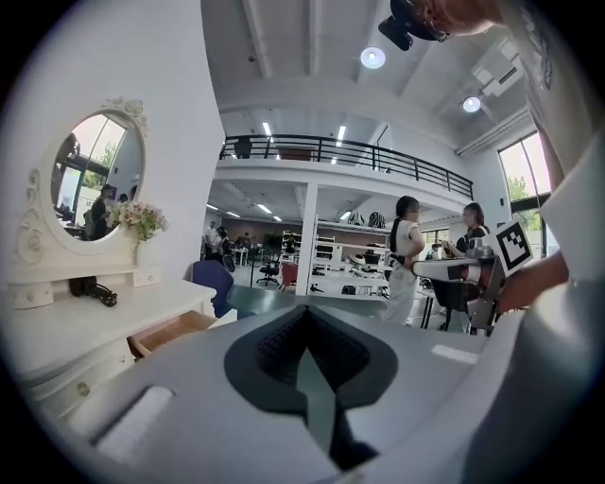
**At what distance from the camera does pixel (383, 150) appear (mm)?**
approx. 2762 millimetres

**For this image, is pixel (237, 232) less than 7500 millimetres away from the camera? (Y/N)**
Y

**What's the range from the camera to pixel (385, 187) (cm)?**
approx. 260.7 centimetres

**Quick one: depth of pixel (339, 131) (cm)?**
approx. 403.1 centimetres

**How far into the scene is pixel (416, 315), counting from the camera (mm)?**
approx. 2021 millimetres

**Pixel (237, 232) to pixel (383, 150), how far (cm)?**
approx. 575.8 centimetres

